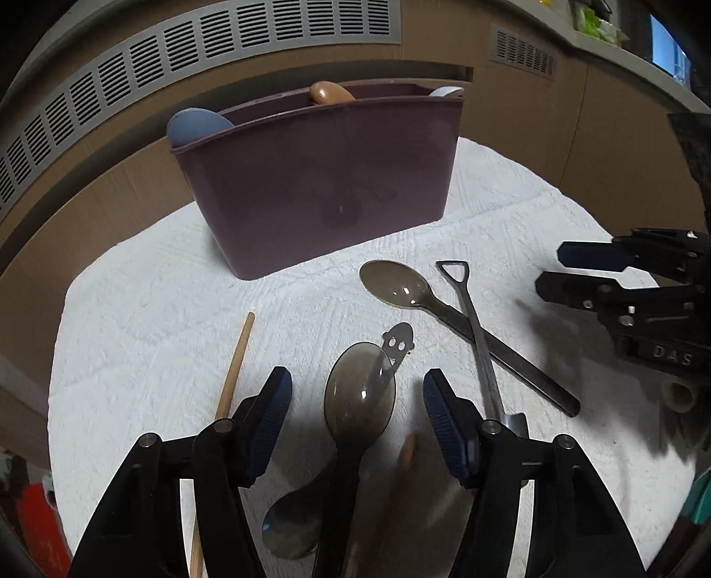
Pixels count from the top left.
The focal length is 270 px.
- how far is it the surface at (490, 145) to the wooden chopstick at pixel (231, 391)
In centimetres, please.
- I'd say 57.3cm.
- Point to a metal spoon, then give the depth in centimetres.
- (289, 529), 8.7cm
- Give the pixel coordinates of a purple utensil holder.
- (320, 177)
